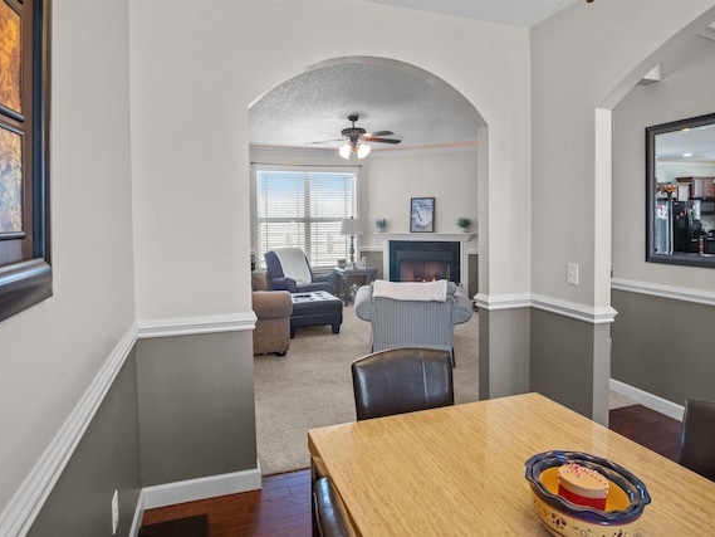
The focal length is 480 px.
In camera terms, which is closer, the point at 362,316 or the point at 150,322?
the point at 150,322

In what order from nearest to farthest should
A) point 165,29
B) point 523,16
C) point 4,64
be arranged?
point 4,64 < point 165,29 < point 523,16

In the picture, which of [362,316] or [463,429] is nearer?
[463,429]

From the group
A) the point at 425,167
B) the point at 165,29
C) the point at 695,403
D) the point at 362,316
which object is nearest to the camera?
the point at 695,403

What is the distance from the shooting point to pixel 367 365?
189 cm

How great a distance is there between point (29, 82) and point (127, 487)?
1.73 m

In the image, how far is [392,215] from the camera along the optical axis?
8.73m

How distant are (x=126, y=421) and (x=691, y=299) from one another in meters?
3.53

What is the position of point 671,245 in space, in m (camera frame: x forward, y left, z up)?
(3.44, -2.25, 0.16)

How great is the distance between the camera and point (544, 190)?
2.94m

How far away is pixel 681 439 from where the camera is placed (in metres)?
1.44

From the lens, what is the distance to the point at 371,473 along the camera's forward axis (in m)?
1.32

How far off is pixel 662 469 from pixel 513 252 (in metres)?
1.87

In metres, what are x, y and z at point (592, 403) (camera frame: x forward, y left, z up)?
(2.64, -1.30, -0.74)

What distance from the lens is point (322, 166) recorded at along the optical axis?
28.0 ft

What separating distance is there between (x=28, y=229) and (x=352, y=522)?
3.06ft

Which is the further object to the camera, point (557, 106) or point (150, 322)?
point (557, 106)

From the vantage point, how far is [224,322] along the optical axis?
8.07ft

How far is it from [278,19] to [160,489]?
249 centimetres

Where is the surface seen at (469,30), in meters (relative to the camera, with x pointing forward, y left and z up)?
(2.86, -0.67, 1.42)

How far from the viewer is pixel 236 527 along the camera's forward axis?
2.25 m

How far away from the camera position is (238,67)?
7.97 feet

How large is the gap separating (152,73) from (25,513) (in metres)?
2.04
